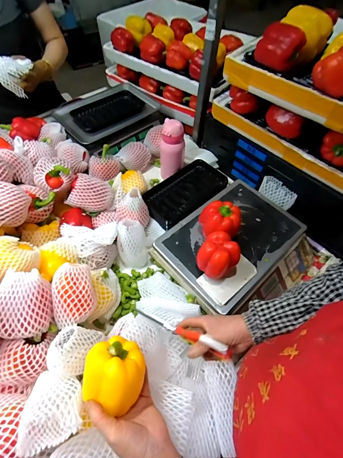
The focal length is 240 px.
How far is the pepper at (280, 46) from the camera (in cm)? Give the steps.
Opposite edges: (291, 25), (269, 68)
Real size across the view ~ 10.6 cm
Size in pixels = sqrt((291 - 269)**2 + (68 - 25)**2) = 48 px
Depth = focal length * real size / size in pixels = 240 * 10.6 / 48 = 53.0 cm
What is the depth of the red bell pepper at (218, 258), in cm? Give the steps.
Opposite edges: (230, 237), (200, 269)
Real size across the view ~ 9.6 cm
Size in pixels = sqrt((230 - 200)**2 + (269 - 237)**2) = 44 px
Depth = focal length * real size / size in pixels = 240 * 9.6 / 44 = 52.4 cm
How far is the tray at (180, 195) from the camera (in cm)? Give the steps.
Opposite edges: (150, 216), (215, 168)
Real size across the view ~ 24.2 cm
Size in pixels = sqrt((215 - 150)**2 + (216 - 168)**2) = 81 px
Depth = focal length * real size / size in pixels = 240 * 24.2 / 81 = 71.7 cm
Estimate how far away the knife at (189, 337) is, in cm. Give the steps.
Opposite edges: (136, 308), (231, 356)
Real size across the view ~ 20.5 cm
Size in pixels = sqrt((231 - 136)**2 + (356 - 308)**2) = 106 px
Depth = focal length * real size / size in pixels = 240 * 20.5 / 106 = 46.4 cm
